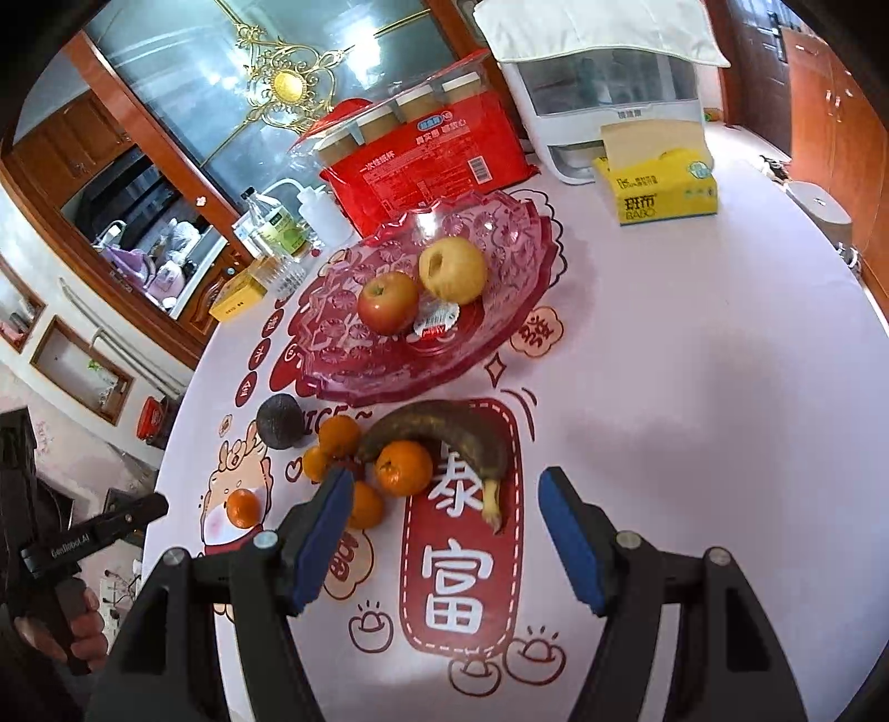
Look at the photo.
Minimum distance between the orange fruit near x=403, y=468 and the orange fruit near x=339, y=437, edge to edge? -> 4.9 centimetres
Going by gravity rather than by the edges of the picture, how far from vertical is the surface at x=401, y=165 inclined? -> 6 degrees
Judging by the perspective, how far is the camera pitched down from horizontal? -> 47 degrees
